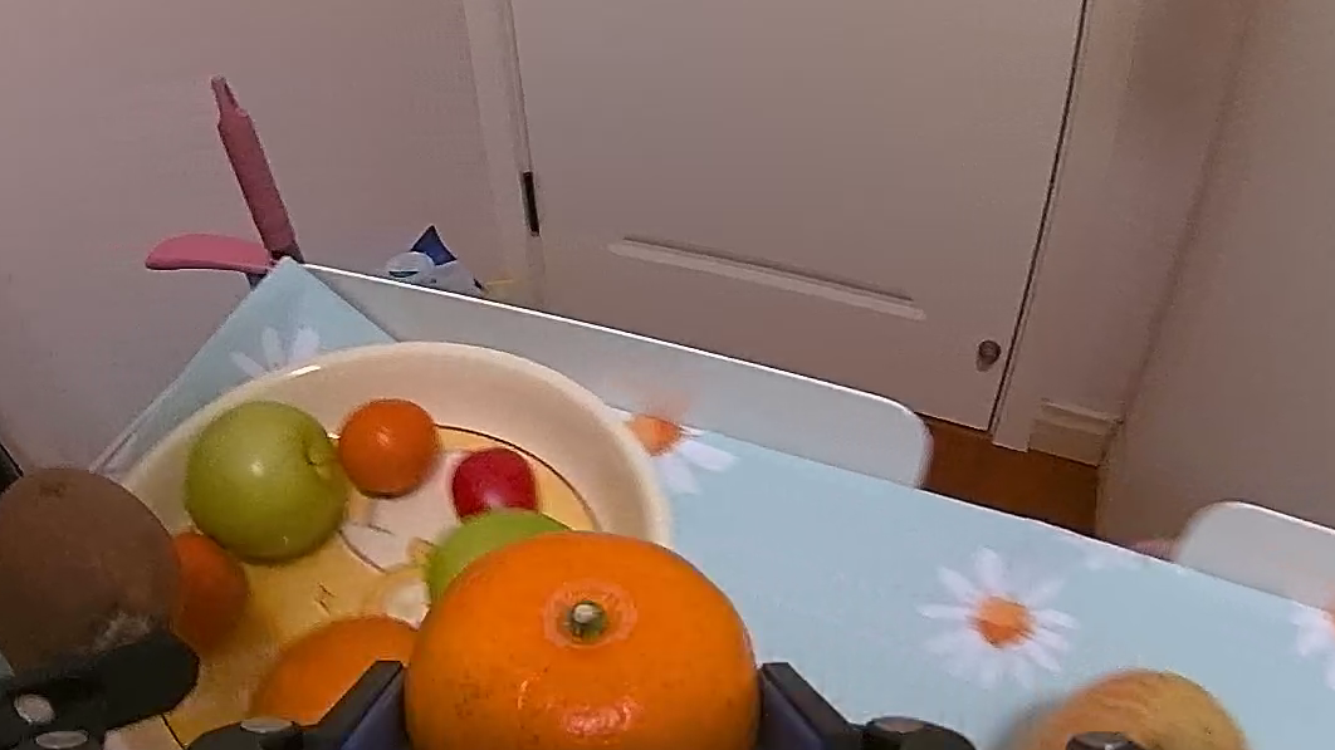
Question: Measure how far the green apple at <264, 483> and the pale blue daisy-print cloth at <845, 573> are from each other. Give it in metres. Roughly is fine. Number only.
Answer: 0.20

Question: How broad is the green apple at <264, 483> (metres)? Roughly is fine. Number only.
Answer: 0.06

Question: the depth at the pale blue daisy-print cloth at <845, 573> (metres)? Roughly is fine. Number only.
Answer: 0.31

